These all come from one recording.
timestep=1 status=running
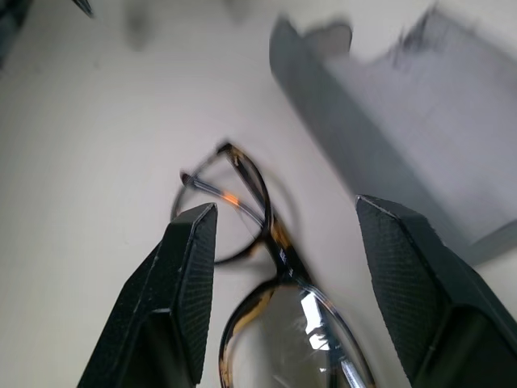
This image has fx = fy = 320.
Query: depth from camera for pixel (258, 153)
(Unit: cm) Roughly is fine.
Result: 18 centimetres
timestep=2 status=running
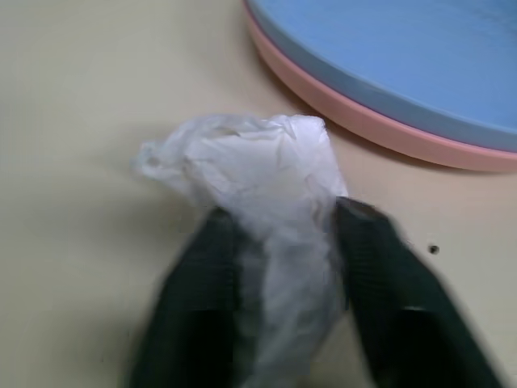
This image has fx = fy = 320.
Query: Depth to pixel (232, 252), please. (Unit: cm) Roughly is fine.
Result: 7 centimetres
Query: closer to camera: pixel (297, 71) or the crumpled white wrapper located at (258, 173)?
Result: the crumpled white wrapper located at (258, 173)
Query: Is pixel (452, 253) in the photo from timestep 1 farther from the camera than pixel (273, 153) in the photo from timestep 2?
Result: no
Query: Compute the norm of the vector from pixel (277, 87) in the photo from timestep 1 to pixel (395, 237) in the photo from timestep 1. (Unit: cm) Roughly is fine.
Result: 16 centimetres
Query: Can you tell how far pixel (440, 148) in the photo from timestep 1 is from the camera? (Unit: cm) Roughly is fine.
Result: 18 centimetres
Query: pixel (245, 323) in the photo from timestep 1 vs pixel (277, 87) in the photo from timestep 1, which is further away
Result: pixel (277, 87) in the photo from timestep 1
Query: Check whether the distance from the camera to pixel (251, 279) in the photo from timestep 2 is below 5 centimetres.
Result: no
